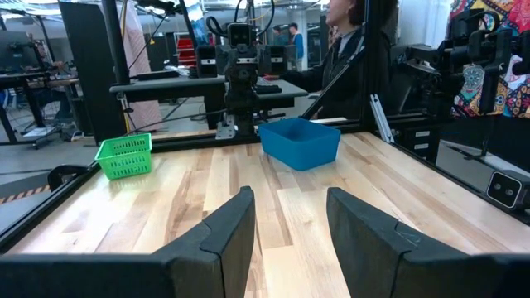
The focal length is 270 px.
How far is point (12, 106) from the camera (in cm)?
434.6
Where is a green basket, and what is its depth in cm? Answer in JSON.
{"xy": [127, 165], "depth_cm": 58.3}
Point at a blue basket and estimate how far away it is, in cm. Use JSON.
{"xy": [295, 143], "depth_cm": 54.1}
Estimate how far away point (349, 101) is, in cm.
83.9
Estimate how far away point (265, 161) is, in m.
0.632
